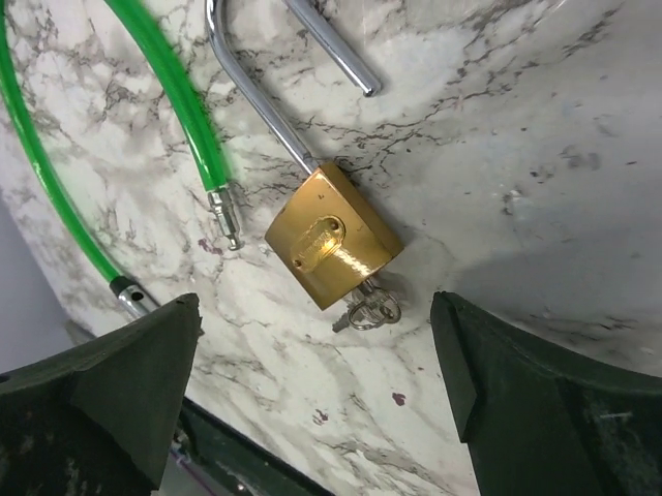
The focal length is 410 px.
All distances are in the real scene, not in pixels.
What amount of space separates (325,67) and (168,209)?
0.169 m

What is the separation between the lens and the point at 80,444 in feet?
0.262

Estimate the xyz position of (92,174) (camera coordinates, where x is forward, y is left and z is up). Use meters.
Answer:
(0.324, 0.195, 0.062)

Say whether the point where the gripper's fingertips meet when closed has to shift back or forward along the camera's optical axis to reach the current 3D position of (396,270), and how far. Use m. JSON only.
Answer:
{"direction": "forward", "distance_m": 0.019}

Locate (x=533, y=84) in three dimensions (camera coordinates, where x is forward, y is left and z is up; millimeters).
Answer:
(108, -53, 45)

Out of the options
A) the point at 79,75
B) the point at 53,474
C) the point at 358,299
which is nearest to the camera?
the point at 53,474

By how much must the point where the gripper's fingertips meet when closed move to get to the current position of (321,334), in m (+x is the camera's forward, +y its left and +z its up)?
(0.074, 0.001, -0.026)

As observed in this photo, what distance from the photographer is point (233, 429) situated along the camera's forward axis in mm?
410

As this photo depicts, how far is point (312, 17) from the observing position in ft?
0.448

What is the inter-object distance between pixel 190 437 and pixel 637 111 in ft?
1.795

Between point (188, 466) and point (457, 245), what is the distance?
0.593 m

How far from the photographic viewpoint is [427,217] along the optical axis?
0.483ft

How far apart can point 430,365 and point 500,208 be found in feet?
0.273

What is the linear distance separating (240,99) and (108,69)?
0.384 ft

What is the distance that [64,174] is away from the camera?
0.366 meters

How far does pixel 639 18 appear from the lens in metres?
0.089

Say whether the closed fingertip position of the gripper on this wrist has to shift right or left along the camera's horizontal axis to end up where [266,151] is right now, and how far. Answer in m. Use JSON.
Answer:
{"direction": "left", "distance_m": 0.025}

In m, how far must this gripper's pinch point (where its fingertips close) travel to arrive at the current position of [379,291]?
0.030

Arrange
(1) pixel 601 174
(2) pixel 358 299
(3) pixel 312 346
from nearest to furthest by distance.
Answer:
1. (1) pixel 601 174
2. (2) pixel 358 299
3. (3) pixel 312 346

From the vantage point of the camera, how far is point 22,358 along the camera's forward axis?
677 millimetres

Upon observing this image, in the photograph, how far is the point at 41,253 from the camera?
0.576 meters

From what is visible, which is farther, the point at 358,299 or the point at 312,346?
the point at 312,346

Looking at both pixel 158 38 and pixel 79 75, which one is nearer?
pixel 158 38

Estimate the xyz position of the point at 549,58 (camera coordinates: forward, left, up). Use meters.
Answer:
(0.103, -0.055, 0.049)

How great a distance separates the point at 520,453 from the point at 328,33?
134mm

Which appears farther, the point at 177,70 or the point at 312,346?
the point at 312,346

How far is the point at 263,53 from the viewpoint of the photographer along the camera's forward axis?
0.526ft
